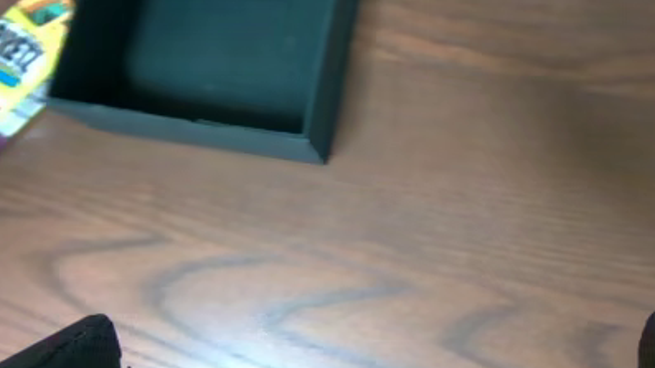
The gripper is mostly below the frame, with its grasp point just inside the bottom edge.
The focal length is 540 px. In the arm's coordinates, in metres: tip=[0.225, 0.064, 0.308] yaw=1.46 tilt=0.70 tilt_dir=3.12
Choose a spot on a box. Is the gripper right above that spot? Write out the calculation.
Box: at (205, 51)
Where the gripper would land: (403, 319)
Error right in the image ≈ -0.169 m
Error up in the image ≈ 0.221 m
Image right, in the arm's axes = (cos(yaw), sin(yaw)) = (cos(1.46), sin(1.46)) = (0.111, 0.994)
Image up, in the arm's axes = (-sin(yaw), cos(yaw)) = (-0.994, 0.111)
Move = error right · image right + error up · image up = -0.169 · (0.111, 0.994) + 0.221 · (-0.994, 0.111) = (-0.238, -0.143) m
New position = tip + move = (0.225, 0.064) + (-0.238, -0.143) = (-0.013, -0.079) m
Distance to move = √((-0.238)² + (-0.143)²) = 0.278 m
Lined up (within 0.02 m)? 0.278 ≥ 0.02, so no
